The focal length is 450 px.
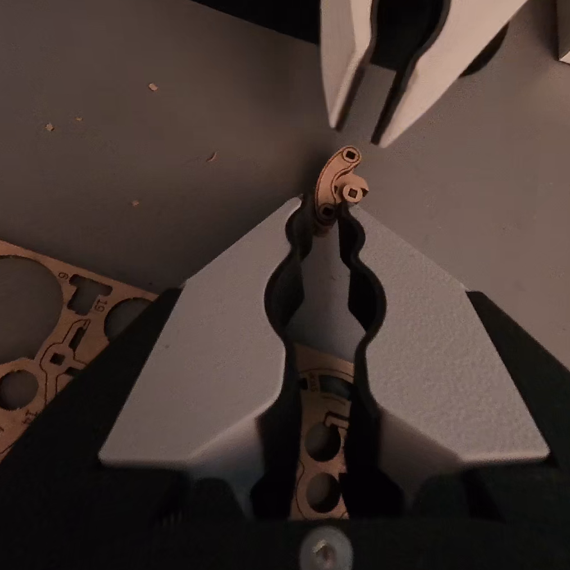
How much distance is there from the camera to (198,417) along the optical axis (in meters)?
0.074

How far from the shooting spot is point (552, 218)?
18.1 centimetres

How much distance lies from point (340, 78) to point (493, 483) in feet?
0.360

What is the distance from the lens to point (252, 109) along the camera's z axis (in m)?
0.171

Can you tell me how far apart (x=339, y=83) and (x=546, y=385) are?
98mm

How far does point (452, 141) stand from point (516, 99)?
46mm

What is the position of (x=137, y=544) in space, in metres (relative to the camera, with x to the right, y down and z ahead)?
(-0.016, 0.029, 0.057)

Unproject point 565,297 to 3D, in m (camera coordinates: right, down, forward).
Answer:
(0.114, 0.005, 0.172)

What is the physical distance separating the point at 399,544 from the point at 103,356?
58mm

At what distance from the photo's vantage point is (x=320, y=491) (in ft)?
0.466

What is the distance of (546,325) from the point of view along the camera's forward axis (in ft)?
0.551

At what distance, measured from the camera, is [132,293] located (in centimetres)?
14.5

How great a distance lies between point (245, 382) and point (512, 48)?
0.714 feet

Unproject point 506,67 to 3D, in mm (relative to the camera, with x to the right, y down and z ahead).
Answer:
(107, -105, 198)

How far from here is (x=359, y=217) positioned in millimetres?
119

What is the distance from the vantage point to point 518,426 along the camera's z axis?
0.067 m

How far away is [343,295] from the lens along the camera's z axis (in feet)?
0.520
